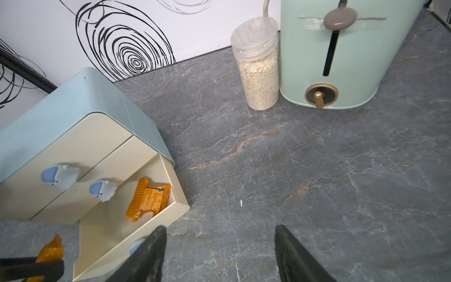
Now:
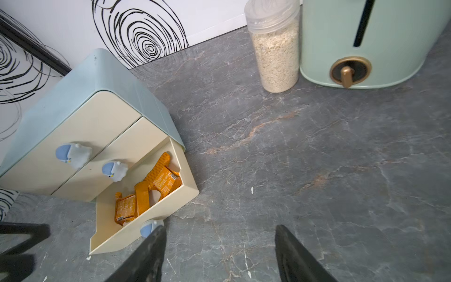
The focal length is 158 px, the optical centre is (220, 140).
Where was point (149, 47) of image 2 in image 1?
[135, 61]
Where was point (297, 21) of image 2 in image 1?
[276, 50]
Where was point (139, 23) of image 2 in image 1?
[125, 39]
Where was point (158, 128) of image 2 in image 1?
[148, 145]
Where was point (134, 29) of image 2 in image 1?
[120, 44]
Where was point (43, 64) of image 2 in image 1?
[15, 75]
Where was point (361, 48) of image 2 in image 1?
[329, 77]
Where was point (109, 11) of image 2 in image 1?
[94, 26]
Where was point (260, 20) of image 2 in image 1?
[244, 50]
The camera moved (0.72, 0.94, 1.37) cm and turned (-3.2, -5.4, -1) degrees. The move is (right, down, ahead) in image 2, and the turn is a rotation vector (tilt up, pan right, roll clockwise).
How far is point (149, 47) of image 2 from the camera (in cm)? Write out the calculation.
In image 1: (135, 61)
Lens distortion: small, but non-square pixels can throw off triangulation
Estimated depth ≈ 55.5 cm
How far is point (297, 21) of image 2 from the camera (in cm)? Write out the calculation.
In image 1: (276, 50)
Lens distortion: small, but non-square pixels can throw off triangulation
Estimated depth ≈ 19.6 cm
